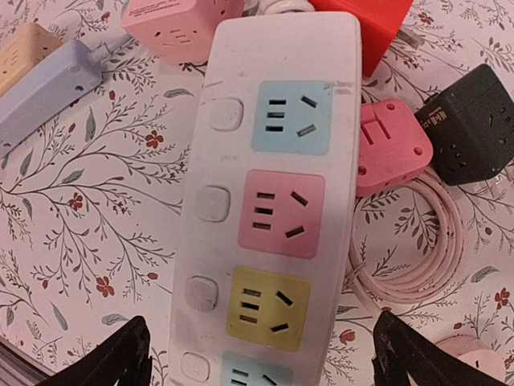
Tell me the coordinates of the pink plastic plug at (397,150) in the camera's frame of reference, where the axes are x right, y down, z forward, in inches.

(3.2, -1.0, 5.8)

What is the position of the red cube adapter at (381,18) in inches, measured from the camera along the axes x right, y down, z forward?

(2.7, -3.7, 4.7)

